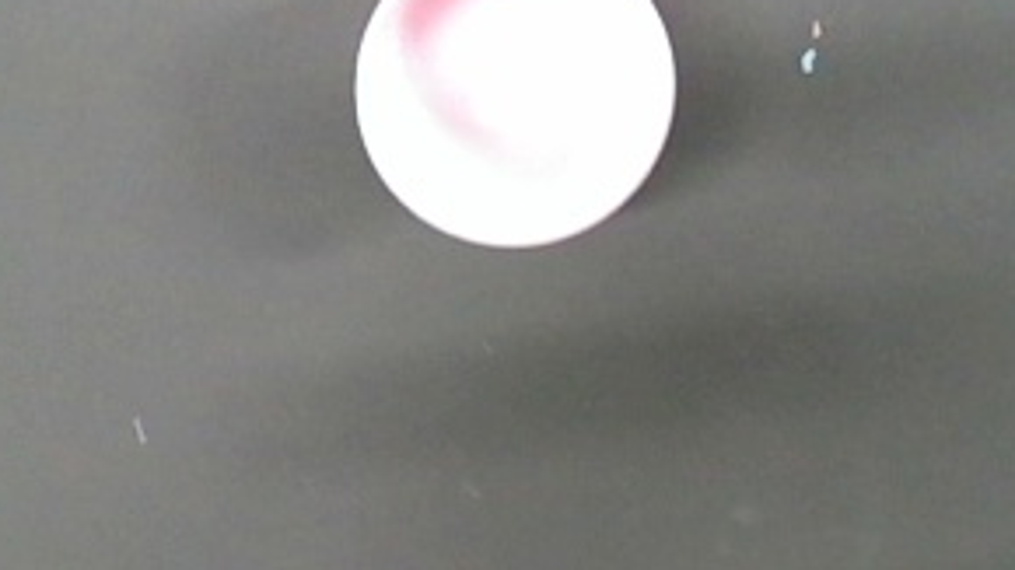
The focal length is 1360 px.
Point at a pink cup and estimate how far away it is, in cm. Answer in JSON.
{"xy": [519, 85], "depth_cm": 39.8}
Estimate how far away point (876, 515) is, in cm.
46.2
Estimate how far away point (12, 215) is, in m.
0.411
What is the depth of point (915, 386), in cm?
44.6
